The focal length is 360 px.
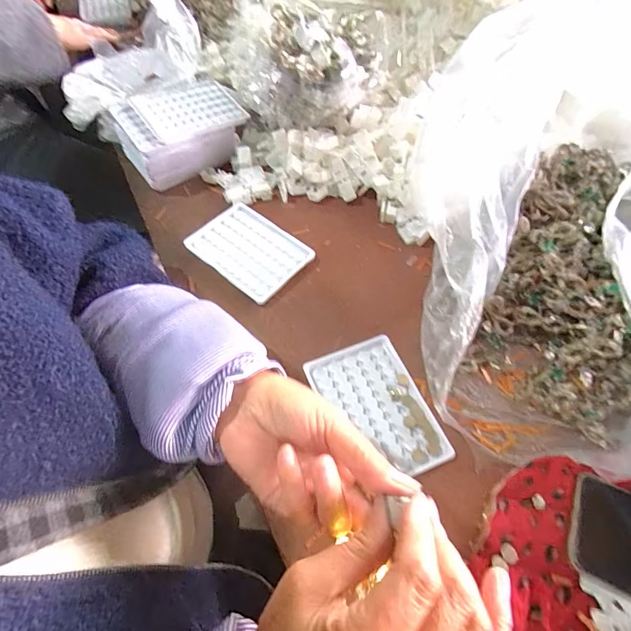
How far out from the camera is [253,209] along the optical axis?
0.477 m

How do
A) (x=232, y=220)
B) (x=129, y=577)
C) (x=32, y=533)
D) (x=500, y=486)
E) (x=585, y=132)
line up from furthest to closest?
(x=585, y=132) → (x=232, y=220) → (x=500, y=486) → (x=129, y=577) → (x=32, y=533)

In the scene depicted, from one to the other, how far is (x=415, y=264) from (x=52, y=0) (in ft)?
3.137

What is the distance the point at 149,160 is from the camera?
1.490 ft

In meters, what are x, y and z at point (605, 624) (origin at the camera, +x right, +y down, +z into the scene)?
(0.208, 0.221, 0.257)

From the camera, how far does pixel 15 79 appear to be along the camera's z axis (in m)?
0.542

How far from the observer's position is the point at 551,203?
1.429ft

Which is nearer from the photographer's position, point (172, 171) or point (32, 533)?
point (32, 533)

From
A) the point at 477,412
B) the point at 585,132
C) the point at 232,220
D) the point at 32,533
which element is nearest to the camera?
the point at 32,533

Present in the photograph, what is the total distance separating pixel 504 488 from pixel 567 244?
273 mm

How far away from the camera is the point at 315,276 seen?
42.9 centimetres

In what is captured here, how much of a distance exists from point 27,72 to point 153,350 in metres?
0.603

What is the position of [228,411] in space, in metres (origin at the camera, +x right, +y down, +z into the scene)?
(-0.058, 0.064, 0.242)

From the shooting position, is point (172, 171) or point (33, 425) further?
point (172, 171)

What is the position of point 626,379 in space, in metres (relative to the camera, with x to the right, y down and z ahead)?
(0.297, 0.061, 0.344)

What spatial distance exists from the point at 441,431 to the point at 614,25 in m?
0.386

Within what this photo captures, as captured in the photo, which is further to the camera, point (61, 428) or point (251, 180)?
point (251, 180)

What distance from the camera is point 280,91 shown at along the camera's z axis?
48.4 cm

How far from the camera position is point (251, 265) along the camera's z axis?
42.1 centimetres

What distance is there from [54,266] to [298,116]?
15.24 inches

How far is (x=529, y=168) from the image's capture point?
355 millimetres

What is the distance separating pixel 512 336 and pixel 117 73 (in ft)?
2.117

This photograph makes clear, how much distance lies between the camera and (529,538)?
0.285 m
